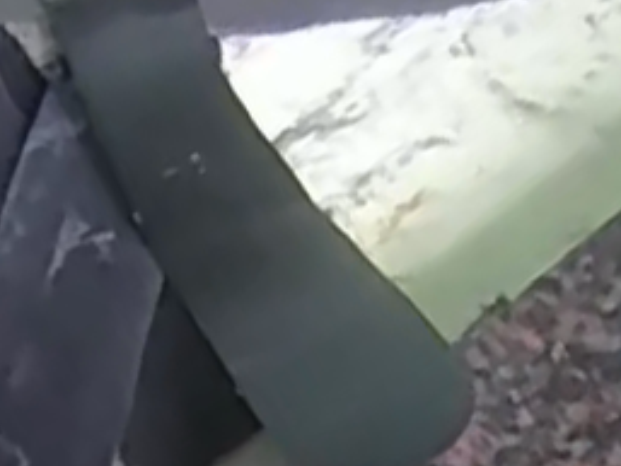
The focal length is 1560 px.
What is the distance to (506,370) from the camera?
11.08 inches

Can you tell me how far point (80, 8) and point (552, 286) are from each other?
0.145m

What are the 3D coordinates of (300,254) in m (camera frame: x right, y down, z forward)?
(-0.002, 0.004, 0.320)

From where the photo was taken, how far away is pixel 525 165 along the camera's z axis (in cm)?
34.5

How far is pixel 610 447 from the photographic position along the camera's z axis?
271 millimetres

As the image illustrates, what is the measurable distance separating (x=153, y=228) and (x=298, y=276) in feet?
0.128

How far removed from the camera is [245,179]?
341 mm

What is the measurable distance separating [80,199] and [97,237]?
12 mm

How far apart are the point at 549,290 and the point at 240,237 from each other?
6.9 cm

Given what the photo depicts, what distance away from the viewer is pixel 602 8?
1.216ft

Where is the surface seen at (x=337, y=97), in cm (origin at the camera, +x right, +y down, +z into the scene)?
(0.6, -3.1, 36.0)

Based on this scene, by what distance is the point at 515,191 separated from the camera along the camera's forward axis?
0.341 m

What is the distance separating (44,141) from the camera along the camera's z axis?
0.347m

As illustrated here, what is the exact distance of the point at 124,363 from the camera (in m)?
0.310

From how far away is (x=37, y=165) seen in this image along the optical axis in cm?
34.3

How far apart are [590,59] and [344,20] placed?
0.200 feet

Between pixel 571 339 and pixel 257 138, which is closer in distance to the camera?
pixel 571 339

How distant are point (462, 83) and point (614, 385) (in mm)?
106

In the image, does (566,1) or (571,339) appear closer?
(571,339)

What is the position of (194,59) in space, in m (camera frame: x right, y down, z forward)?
(-0.027, -0.041, 0.366)
